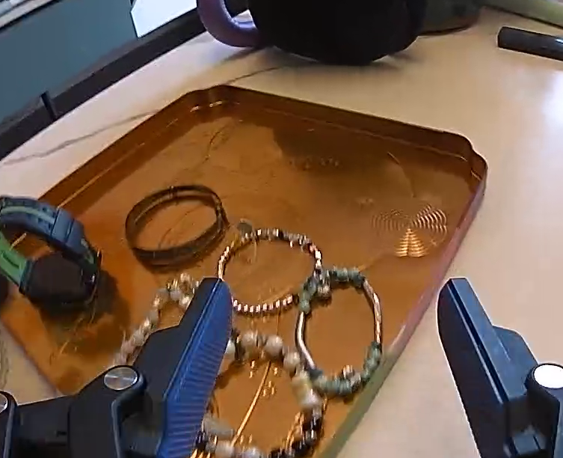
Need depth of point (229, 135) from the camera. Estimated at 13.4 in.
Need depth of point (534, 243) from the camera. Estimated at 8.7 in.
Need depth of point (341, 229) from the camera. Estimated at 9.9 in.
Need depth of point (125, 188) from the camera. Estimated at 12.4 in.
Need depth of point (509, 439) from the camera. Estimated at 2.6 in.
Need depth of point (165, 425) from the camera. Estimated at 3.0 in.
